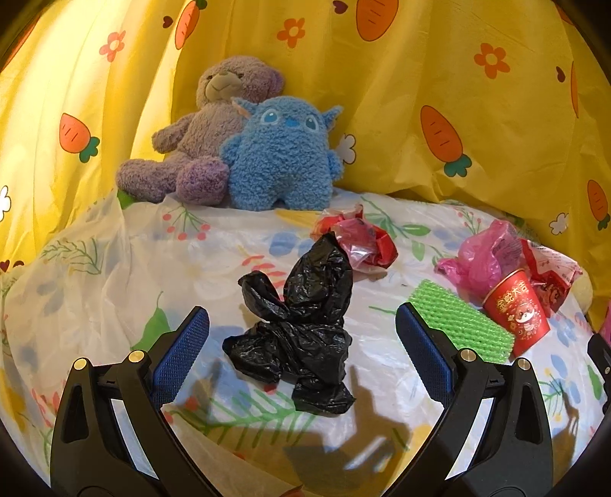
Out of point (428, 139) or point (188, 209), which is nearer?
point (188, 209)

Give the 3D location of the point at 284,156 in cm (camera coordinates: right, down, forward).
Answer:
(-2.6, -12.3, 31.4)

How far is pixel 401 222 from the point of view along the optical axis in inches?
13.62

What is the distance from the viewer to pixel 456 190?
15.98 inches

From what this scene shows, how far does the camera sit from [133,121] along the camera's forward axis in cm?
34.9

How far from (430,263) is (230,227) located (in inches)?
10.58

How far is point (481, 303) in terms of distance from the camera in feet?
0.72

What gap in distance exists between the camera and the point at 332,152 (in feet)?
1.20

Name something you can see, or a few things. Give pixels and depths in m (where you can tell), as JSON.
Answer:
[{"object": "cup", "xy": [517, 312]}, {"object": "blue plush toy", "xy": [283, 153], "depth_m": 0.314}, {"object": "crumpled black plastic bag", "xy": [302, 329], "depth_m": 0.139}, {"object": "purple teddy bear", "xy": [199, 133], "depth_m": 0.387}]

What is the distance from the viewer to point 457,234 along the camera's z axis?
1.138ft

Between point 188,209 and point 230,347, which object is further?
point 188,209

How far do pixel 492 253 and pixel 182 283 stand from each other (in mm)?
327

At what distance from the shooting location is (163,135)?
1.291 feet

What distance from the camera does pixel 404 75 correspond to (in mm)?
259

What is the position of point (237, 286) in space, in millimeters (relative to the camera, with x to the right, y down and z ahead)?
(-63, 41, 220)

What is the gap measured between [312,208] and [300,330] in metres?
0.24

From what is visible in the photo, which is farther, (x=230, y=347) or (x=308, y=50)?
(x=308, y=50)

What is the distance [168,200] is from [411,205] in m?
0.41
